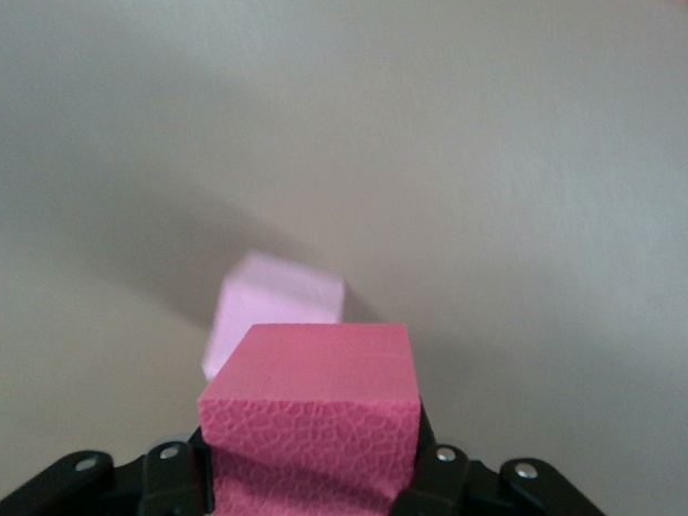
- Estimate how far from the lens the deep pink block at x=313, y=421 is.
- Its depth is about 11.3 centimeters.
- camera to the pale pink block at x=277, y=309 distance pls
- Around 22.6 centimeters.
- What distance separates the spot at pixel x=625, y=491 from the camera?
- I'd estimate 31.6 centimeters.
